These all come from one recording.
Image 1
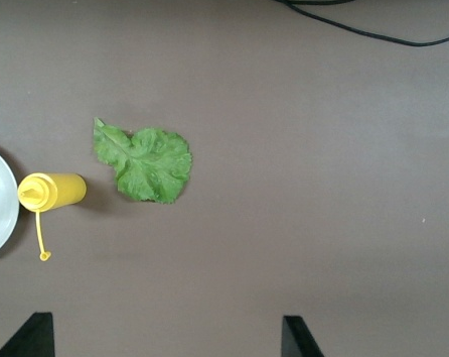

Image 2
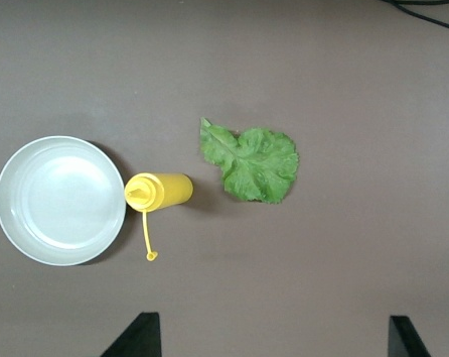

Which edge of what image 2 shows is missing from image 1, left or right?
Left

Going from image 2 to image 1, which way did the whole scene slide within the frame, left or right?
Left

